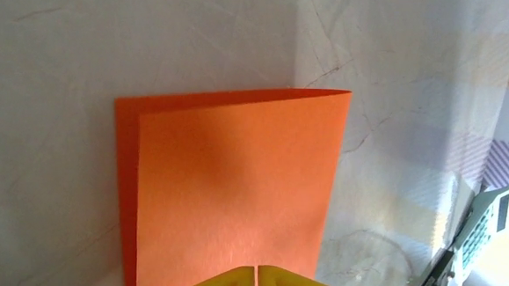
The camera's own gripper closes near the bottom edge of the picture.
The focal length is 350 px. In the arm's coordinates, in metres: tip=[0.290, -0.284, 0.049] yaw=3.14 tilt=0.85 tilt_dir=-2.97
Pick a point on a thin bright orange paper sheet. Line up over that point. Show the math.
Thin bright orange paper sheet: at (226, 173)
Going straight down, the gripper lands at: (208, 255)
Error right in the picture ≈ 0.007 m
Error up in the picture ≈ 0.025 m
Picture right, in the arm's axes = (cos(yaw), sin(yaw)) = (cos(3.14), sin(3.14)) = (-1.000, 0.002)
Picture up, in the arm's axes = (-sin(yaw), cos(yaw)) = (-0.002, -1.000)
Move = error right · picture right + error up · picture up = 0.007 · (-1.000, 0.002) + 0.025 · (-0.002, -1.000) = (-0.007, -0.025) m
New position = tip + move = (0.290, -0.284) + (-0.007, -0.025) = (0.283, -0.309) m
Distance to move = √((-0.007)² + (-0.025)²) = 0.026 m
Lined up already (within 0.02 m)? 0.026 ≥ 0.02, so no
